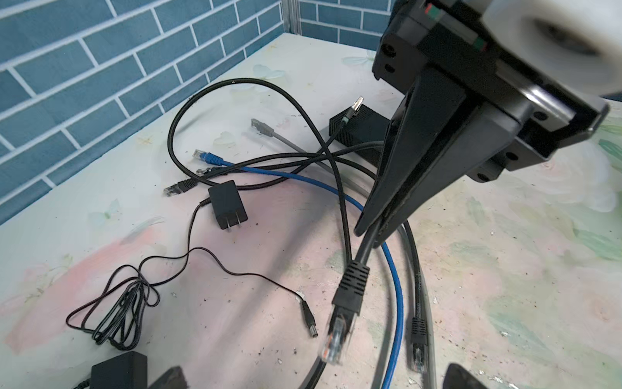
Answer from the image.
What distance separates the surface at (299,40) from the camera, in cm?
68.9 centimeters or so.
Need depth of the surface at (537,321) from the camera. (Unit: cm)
The depth is 23.7 centimeters.
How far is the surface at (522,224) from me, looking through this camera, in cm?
Its depth is about 30.9 centimeters.
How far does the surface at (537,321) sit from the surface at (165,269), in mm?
Just about 391 millimeters.
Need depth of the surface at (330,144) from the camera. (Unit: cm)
Close to 39.5 centimeters.
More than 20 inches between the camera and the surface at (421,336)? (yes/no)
no
